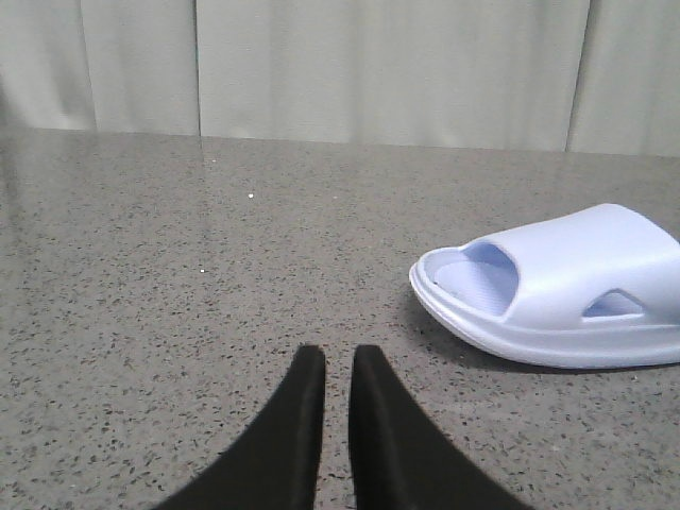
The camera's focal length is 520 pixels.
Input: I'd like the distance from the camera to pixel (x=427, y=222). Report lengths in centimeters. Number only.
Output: 41.3
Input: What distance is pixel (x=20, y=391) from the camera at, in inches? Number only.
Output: 8.8
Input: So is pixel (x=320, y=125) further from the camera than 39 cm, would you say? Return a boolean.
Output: True
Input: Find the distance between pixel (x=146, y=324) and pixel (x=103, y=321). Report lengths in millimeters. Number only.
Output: 22
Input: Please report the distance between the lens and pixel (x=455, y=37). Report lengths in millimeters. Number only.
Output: 581
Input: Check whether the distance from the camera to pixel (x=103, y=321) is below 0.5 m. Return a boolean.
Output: True
